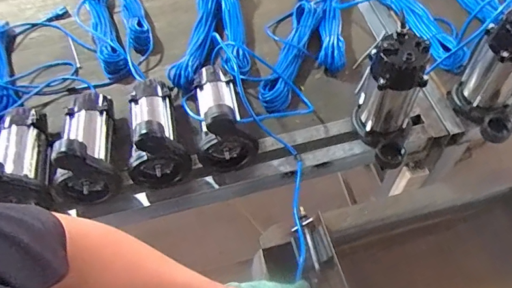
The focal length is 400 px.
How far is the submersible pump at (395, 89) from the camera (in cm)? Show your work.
Opposite edges: (415, 33), (376, 163)
Real span ~ 26.0 cm
Span in pixels = sqrt((415 - 376)**2 + (163 - 33)**2) = 136 px
Depth = focal length * real span / span in pixels = 400 * 26.0 / 136 = 76.5 cm
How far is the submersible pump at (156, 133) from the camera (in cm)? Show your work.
Opposite edges: (157, 80), (157, 189)
Real span ~ 22.7 cm
Span in pixels = 189 - 80 = 109 px
Depth = focal length * real span / span in pixels = 400 * 22.7 / 109 = 83.3 cm
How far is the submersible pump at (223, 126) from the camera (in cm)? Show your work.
Opposite edges: (218, 65), (224, 172)
Real span ~ 22.7 cm
Span in pixels = sqrt((224 - 218)**2 + (172 - 65)**2) = 107 px
Depth = focal length * real span / span in pixels = 400 * 22.7 / 107 = 84.9 cm
